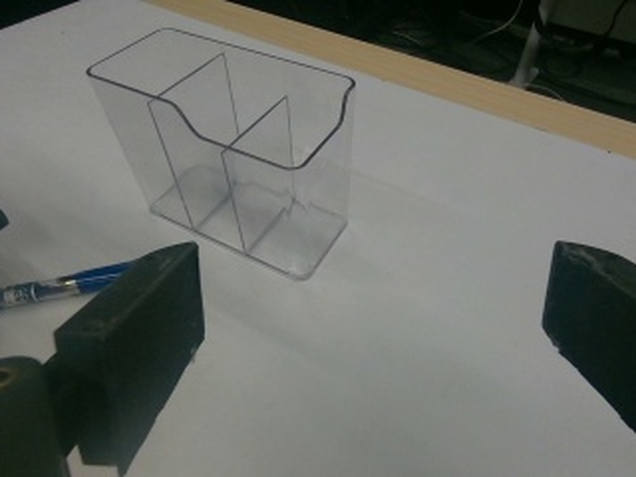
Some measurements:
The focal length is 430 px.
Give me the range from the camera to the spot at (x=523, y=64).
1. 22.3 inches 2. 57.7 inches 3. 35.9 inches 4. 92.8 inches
2. 57.7 inches

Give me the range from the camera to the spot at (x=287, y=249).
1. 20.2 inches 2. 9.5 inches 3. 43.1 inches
2. 9.5 inches

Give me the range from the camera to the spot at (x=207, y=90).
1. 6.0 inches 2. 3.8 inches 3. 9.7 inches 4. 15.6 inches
3. 9.7 inches

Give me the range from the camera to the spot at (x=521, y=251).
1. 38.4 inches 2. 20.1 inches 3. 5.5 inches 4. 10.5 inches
4. 10.5 inches

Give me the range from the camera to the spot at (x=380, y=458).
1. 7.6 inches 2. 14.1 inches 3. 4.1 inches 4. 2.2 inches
1. 7.6 inches

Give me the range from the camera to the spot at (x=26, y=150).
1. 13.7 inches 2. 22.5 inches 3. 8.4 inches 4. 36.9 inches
1. 13.7 inches

